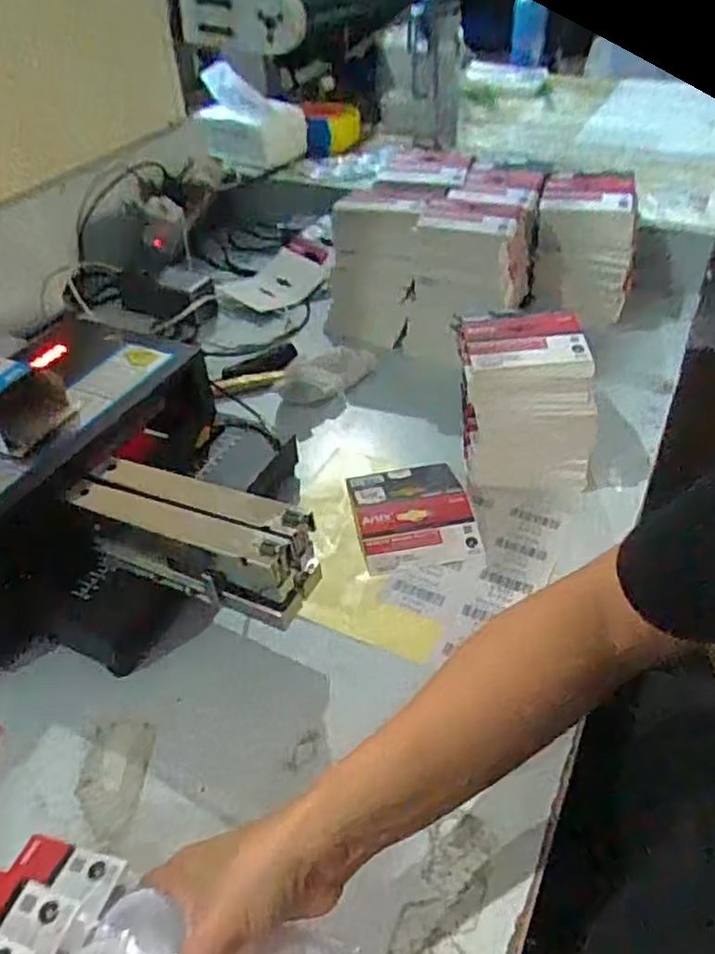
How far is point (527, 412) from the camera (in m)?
0.58
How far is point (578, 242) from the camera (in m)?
0.78
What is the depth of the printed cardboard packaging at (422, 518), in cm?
62.4
